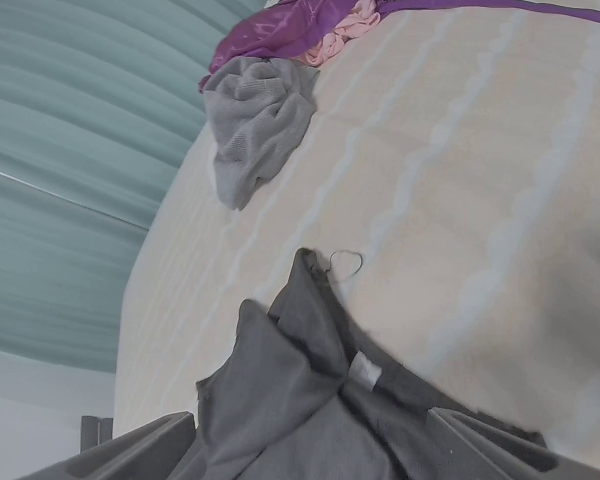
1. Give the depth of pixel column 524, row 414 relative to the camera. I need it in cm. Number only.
6.9
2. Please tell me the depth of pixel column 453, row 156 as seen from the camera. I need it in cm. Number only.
14.9
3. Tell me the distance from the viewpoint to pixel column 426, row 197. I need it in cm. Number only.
15.3
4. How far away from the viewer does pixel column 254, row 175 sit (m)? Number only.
0.309
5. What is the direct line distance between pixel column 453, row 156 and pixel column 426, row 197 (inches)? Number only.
1.4
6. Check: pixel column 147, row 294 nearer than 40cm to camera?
No.
